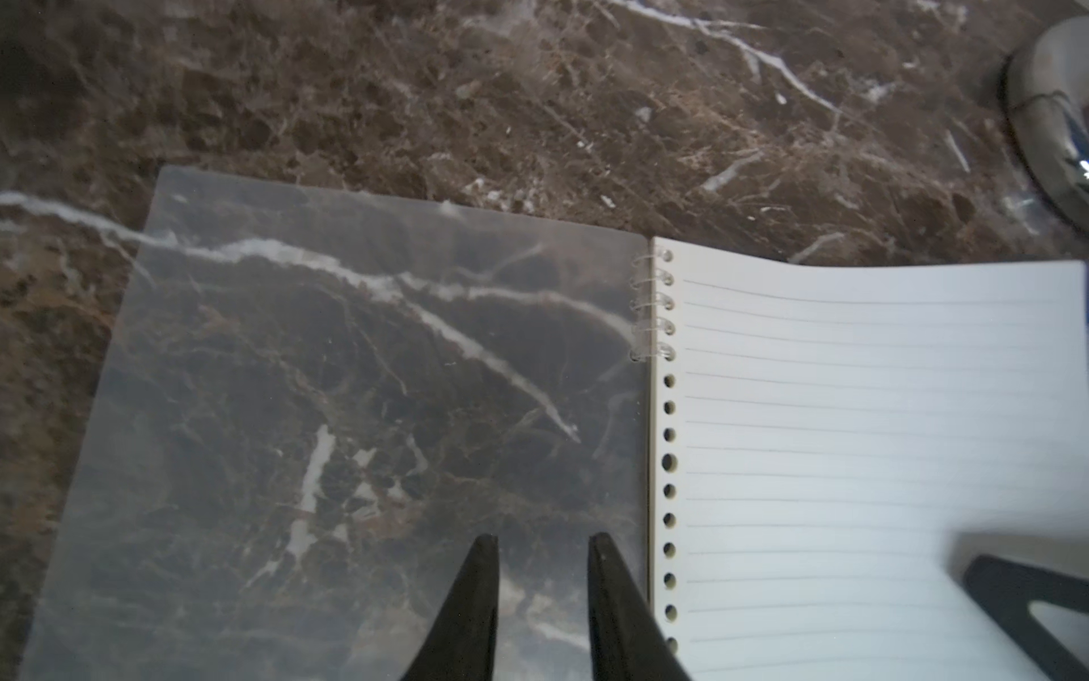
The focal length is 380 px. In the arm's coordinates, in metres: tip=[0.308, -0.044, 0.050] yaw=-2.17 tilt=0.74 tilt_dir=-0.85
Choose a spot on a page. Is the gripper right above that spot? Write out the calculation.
Page: pixel (871, 405)
Spot straight below the gripper: (515, 521)
Offset right in the image ≈ 0.163 m
Offset up in the image ≈ 0.039 m
Image right, in the arm's axes = (cos(yaw), sin(yaw)) = (cos(-2.17), sin(-2.17)) = (-0.564, -0.826)
Image up, in the arm's axes = (-sin(yaw), cos(yaw)) = (0.826, -0.564)
Move = offset right · image right + offset up · image up = 0.163 · (-0.564, -0.826) + 0.039 · (0.826, -0.564) = (-0.060, -0.157) m
Target = tip + move = (0.308, -0.044) + (-0.060, -0.157) = (0.248, -0.201) m
Length of the move = √((-0.060)² + (-0.157)²) = 0.168 m
Lined up (within 0.02 m)? 0.168 ≥ 0.02, so no
